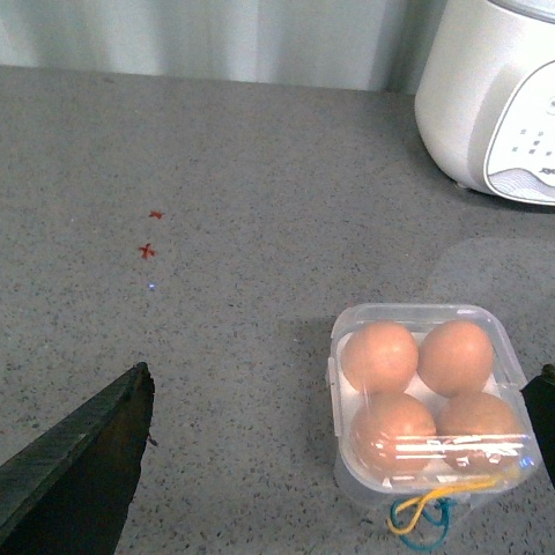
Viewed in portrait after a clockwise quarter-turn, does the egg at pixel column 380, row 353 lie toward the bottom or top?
bottom

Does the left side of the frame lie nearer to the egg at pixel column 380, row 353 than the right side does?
no

